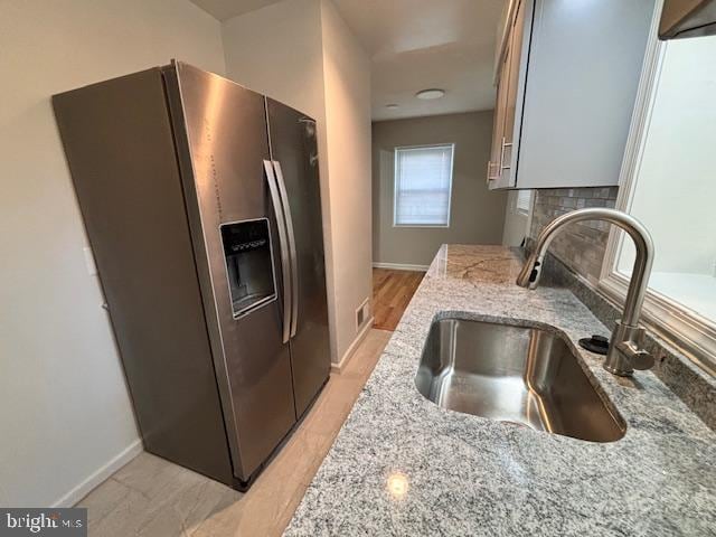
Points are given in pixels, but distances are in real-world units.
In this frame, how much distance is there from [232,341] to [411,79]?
121 inches

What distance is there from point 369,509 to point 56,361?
1555 mm

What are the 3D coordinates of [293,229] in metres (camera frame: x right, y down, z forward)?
(-0.35, -0.21, 1.52)

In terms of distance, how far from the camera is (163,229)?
1.09 m

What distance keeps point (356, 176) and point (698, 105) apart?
5.99 ft

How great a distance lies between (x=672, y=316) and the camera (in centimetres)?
70

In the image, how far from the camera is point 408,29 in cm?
199

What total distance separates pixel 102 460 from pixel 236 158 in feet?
5.35

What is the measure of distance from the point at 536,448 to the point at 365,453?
0.30 metres

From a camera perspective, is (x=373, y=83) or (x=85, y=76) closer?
(x=85, y=76)

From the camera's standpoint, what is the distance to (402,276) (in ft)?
15.7

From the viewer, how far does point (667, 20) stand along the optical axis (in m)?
0.45

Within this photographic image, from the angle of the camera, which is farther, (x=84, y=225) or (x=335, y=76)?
(x=335, y=76)

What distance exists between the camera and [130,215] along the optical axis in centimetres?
114

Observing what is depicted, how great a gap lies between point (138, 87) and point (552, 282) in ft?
6.36

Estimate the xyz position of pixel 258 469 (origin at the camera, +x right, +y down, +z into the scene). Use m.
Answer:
(-0.51, 1.04, 1.43)

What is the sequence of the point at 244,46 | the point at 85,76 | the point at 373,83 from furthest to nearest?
1. the point at 373,83
2. the point at 244,46
3. the point at 85,76

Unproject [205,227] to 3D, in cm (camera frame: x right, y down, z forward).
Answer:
(-57, -15, 104)

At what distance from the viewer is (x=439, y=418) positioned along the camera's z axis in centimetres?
55

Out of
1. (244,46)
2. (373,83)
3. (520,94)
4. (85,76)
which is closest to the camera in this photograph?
(520,94)

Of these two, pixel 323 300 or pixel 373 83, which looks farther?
pixel 373 83

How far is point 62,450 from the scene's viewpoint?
1238 mm

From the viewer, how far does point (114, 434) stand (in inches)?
56.4
